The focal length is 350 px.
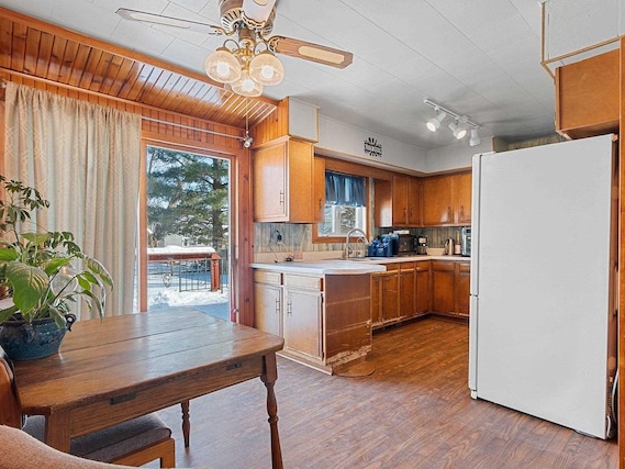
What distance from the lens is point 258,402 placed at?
251 cm

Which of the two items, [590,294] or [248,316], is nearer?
[590,294]

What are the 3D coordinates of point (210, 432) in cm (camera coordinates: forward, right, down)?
(212, -62, 120)

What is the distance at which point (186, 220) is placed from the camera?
136 inches

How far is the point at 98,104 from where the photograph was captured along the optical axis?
9.11 feet

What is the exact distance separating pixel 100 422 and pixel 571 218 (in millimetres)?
2520

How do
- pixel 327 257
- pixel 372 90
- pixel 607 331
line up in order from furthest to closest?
1. pixel 327 257
2. pixel 372 90
3. pixel 607 331

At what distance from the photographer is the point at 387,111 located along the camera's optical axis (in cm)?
384

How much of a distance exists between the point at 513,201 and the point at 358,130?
2.43 m

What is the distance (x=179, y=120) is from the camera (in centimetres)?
330

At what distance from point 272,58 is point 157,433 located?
169cm

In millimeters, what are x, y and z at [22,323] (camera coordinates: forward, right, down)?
(1190, -985, 302)

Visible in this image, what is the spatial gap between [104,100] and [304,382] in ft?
9.25

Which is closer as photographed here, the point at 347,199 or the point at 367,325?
the point at 367,325

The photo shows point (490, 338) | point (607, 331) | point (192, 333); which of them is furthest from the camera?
point (490, 338)

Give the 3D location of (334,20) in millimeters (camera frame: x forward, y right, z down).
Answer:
(2211, 138, -1350)

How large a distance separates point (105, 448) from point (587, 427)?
2506mm

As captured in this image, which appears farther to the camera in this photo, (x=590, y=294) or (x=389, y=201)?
(x=389, y=201)

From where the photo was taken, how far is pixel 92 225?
106 inches

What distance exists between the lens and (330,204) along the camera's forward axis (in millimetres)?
4797

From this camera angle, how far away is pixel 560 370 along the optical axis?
7.06ft

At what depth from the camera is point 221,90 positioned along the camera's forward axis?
312 cm

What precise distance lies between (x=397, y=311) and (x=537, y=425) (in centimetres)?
233
